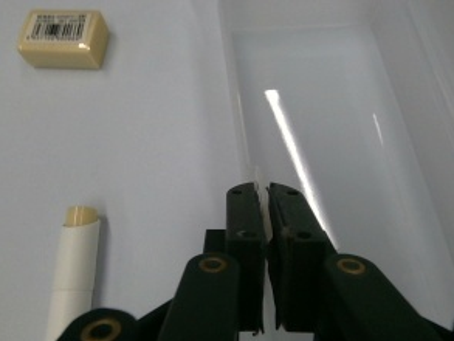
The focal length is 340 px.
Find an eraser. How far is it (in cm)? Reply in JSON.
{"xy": [62, 39], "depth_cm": 14.2}
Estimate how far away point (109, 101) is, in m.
0.14
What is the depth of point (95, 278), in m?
0.12
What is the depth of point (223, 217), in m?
0.12
